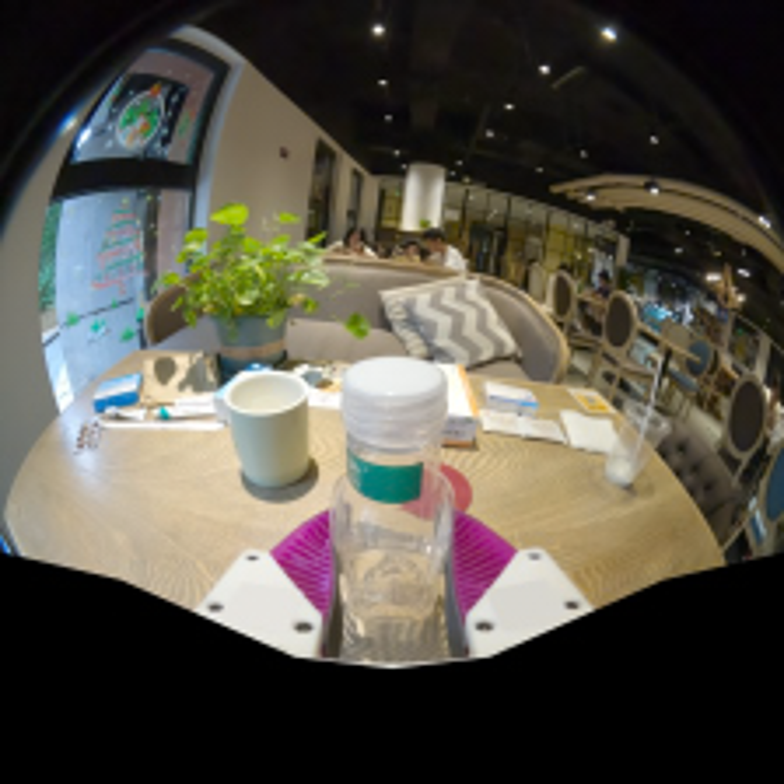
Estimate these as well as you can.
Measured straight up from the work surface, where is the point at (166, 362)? It's 0.040 m up.
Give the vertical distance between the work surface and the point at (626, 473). Its height is 0.024 m.
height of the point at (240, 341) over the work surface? Its height is 0.072 m.
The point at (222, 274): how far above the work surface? Its height is 0.180 m.
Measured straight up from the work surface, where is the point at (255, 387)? It's 0.082 m up.
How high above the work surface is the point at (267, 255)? It's 0.207 m up.
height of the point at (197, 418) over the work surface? It's 0.000 m up.
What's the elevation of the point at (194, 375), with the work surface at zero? Its height is 0.021 m.
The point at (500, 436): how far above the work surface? It's 0.000 m up.
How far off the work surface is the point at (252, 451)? Its height is 0.051 m.
